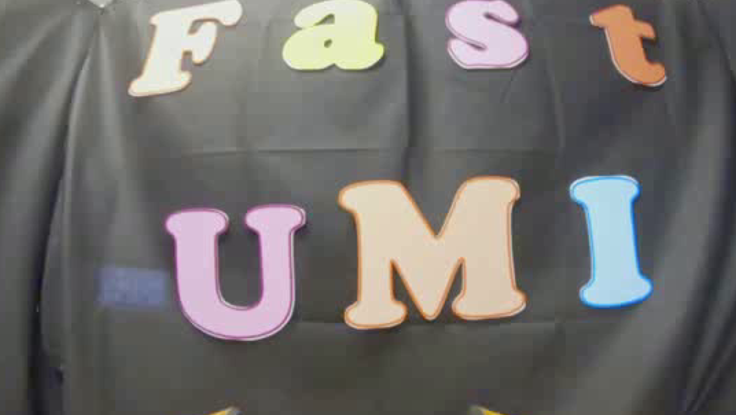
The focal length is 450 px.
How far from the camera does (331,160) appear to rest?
95.5 cm

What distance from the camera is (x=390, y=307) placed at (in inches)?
34.11

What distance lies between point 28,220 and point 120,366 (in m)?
0.453

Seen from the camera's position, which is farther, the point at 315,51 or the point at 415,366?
the point at 315,51

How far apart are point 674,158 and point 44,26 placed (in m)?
1.689

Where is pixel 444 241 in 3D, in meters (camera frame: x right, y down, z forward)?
(0.153, 0.076, 0.893)

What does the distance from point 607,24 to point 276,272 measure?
109.5cm

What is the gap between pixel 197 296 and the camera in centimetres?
90.3

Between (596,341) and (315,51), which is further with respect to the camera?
(315,51)

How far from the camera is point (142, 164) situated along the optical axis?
1003 mm

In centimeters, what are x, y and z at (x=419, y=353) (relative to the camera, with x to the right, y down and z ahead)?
(10.2, 32.9, 84.1)

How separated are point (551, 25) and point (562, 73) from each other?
176 millimetres

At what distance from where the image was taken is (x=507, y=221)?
893mm

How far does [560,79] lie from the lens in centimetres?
96.6

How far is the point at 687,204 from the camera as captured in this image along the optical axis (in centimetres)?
83.4

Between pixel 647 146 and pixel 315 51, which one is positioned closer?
pixel 647 146

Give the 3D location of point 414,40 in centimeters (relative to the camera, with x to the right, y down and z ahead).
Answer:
(11.1, -46.9, 103.0)

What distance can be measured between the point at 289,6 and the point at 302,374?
1039mm

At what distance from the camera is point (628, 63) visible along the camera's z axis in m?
0.951

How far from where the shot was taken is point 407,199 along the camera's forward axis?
91.7 cm

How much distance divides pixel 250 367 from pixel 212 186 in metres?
0.460
